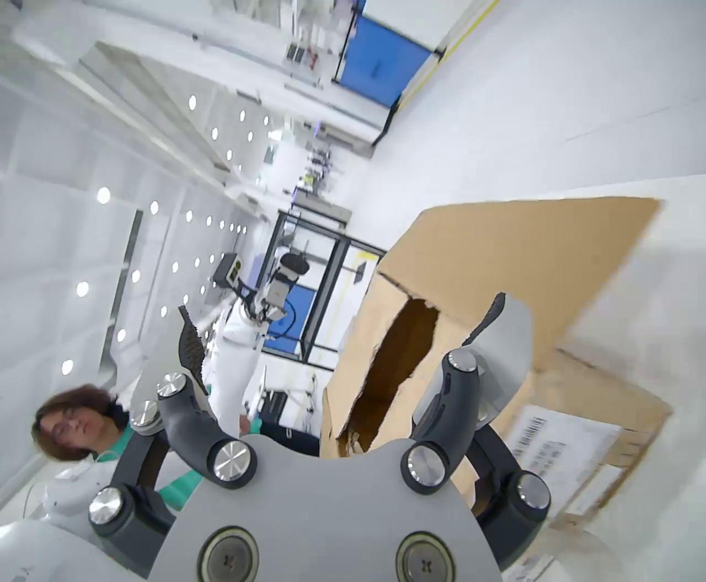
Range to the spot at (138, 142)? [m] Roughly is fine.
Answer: 3.67 metres from the camera.
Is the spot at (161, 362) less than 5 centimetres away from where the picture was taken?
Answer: No
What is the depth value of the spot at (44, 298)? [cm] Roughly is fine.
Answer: Maybe 296 centimetres.
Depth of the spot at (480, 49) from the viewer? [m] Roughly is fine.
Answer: Its depth is about 2.05 metres.
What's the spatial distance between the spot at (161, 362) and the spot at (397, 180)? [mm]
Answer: roughly 3478 millimetres
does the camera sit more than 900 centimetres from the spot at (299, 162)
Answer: No
